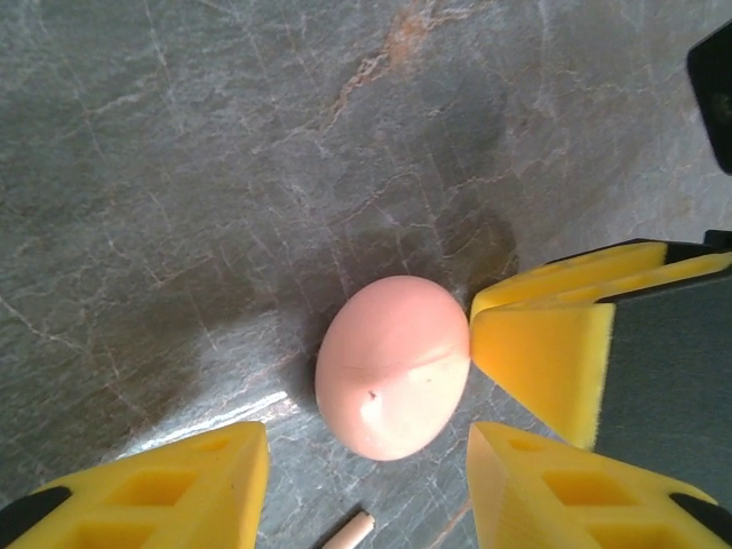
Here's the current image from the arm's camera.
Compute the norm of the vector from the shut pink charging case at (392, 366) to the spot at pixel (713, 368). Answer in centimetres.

6.8 cm

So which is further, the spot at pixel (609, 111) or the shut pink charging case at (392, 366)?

the spot at pixel (609, 111)

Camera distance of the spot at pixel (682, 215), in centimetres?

25.2 cm

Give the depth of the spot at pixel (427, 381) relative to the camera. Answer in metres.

0.117 m

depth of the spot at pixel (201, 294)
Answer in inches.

3.9 in

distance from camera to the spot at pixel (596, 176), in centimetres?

18.8 cm

